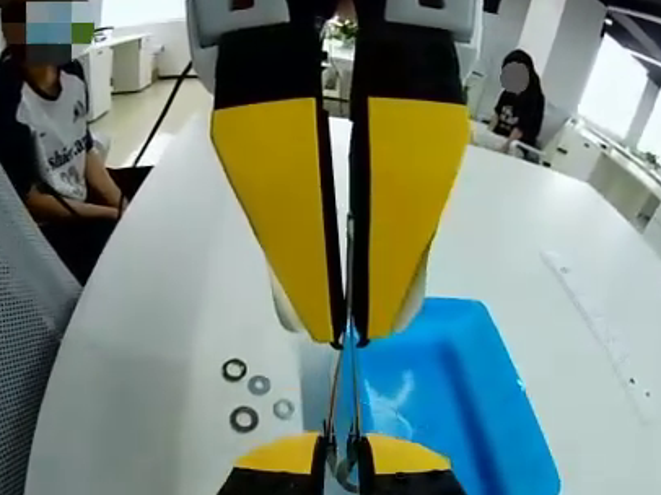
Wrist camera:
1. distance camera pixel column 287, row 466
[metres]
0.077
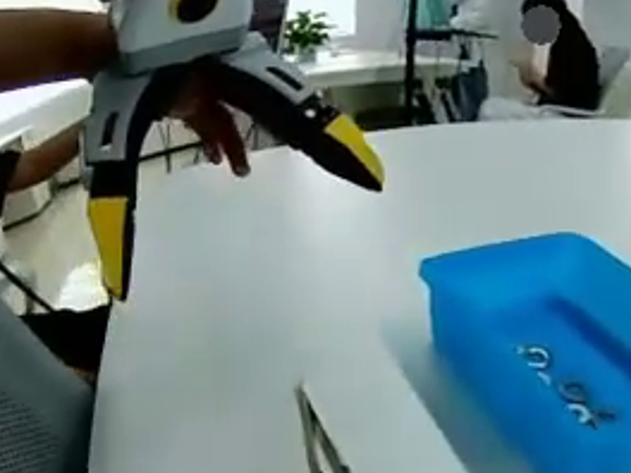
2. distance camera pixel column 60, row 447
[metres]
0.279
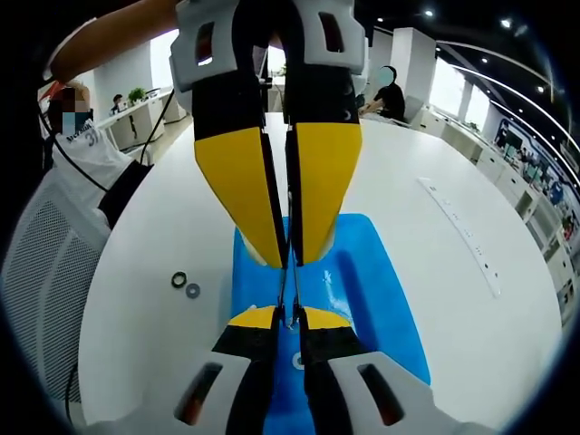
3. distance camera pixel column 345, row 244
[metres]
0.193
